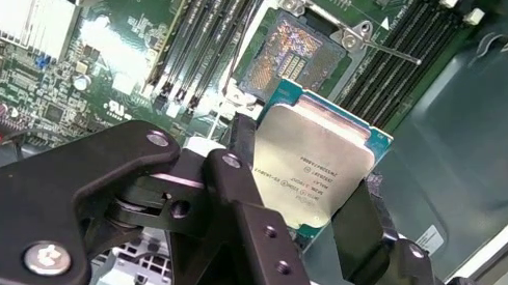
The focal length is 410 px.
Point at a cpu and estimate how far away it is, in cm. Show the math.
Location: (316, 167)
Opposite edges: (255, 131), (353, 190)
Size in pixels = sqrt((353 - 255)**2 + (190 - 131)**2) = 114 px
True size ~ 4.2 cm
Distance from the camera = focal length * true size / size in pixels = 410 * 4.2 / 114 = 15.1 cm
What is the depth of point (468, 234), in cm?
19.6
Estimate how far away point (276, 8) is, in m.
0.259
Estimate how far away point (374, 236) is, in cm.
13.1
